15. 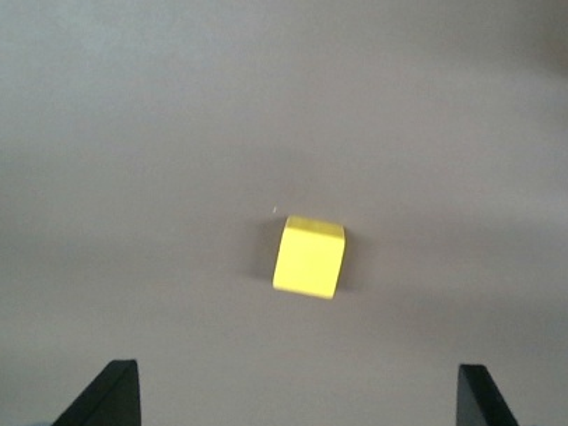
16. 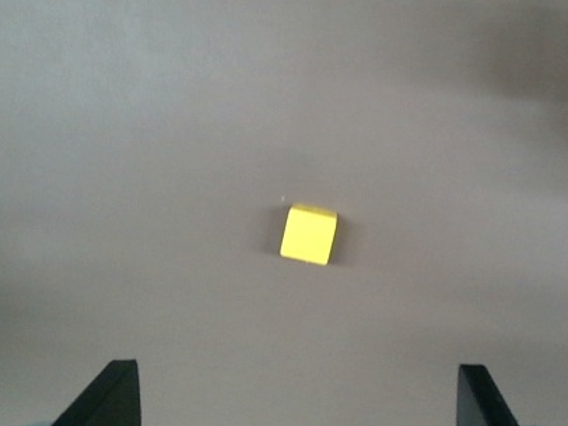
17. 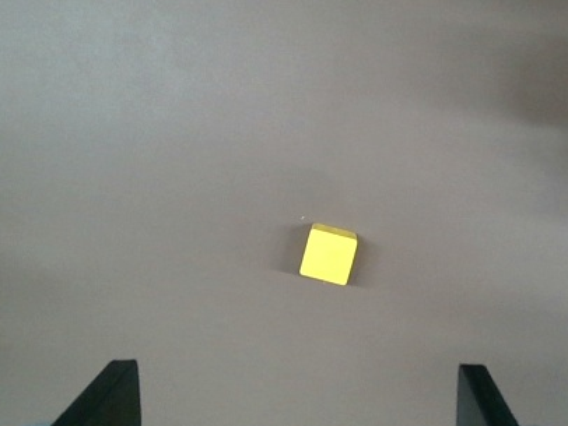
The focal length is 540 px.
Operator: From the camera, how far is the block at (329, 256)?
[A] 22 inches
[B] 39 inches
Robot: [A] 22 inches
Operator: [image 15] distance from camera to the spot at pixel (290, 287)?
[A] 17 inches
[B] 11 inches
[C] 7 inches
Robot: [A] 17 inches
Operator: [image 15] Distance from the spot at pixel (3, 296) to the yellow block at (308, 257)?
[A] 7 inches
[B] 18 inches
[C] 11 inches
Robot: [C] 11 inches
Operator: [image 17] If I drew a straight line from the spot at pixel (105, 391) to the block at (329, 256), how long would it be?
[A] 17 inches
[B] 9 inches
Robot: [A] 17 inches
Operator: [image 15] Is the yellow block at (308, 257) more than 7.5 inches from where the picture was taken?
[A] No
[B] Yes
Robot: [B] Yes
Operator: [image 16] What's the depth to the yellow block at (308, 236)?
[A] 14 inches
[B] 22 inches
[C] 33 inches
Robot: [B] 22 inches
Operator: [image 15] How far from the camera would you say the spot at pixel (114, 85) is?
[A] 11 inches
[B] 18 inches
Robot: [B] 18 inches
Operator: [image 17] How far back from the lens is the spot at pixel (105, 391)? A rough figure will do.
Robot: 5 inches
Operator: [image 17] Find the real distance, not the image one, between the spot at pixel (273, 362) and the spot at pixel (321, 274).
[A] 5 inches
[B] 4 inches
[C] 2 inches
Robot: [A] 5 inches
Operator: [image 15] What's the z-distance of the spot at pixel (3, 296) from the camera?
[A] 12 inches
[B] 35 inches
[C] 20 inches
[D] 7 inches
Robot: [C] 20 inches
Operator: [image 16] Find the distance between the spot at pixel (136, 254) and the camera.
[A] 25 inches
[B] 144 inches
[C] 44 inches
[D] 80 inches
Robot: [A] 25 inches
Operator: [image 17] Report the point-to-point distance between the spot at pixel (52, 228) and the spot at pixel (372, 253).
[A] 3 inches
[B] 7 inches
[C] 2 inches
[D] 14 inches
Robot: [D] 14 inches
